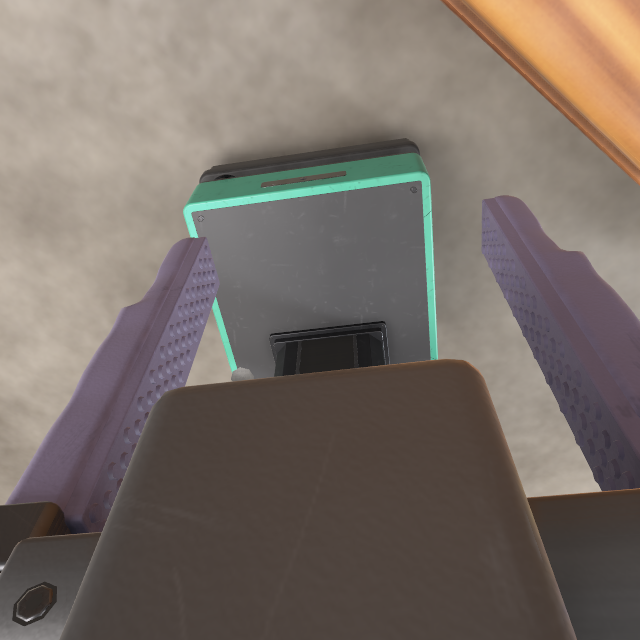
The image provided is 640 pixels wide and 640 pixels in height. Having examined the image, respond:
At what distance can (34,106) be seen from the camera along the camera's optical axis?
1.033m

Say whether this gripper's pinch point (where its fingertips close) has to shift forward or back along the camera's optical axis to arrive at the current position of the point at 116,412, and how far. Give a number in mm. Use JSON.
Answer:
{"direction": "back", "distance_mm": 64}

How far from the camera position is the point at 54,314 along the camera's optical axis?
4.244ft

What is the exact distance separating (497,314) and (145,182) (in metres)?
0.819

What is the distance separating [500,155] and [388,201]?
0.338 m

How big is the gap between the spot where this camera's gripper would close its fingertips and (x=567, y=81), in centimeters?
19.0

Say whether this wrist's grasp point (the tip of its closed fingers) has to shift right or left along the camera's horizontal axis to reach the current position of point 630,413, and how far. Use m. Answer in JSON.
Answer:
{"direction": "right", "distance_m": 0.040}

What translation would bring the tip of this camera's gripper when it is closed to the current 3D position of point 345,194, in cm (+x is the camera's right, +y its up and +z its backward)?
(3.3, 17.3, -69.7)

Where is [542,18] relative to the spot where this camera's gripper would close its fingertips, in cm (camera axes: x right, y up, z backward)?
(9.8, 12.0, -9.5)

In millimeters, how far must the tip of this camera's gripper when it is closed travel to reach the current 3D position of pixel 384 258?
768

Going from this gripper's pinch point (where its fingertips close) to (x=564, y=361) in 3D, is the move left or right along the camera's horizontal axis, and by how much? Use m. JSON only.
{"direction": "right", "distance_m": 0.038}

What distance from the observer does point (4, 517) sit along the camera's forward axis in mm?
81

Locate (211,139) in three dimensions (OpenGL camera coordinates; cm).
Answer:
(-20.8, 34.7, -106.0)

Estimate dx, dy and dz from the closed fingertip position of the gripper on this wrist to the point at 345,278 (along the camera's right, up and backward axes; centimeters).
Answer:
(3.6, 4.8, -78.0)

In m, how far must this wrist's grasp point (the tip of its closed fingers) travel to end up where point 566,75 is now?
0.189

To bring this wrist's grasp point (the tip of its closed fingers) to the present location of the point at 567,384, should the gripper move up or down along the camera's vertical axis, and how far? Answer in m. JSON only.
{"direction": "down", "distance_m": 0.035}

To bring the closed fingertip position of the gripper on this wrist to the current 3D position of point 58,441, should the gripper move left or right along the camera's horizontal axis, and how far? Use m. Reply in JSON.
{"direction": "left", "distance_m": 0.053}

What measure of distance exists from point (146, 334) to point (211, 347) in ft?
4.059

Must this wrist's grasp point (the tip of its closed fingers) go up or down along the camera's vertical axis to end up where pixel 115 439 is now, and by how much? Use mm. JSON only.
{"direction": "down", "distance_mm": 44}

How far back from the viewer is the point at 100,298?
126.6 centimetres
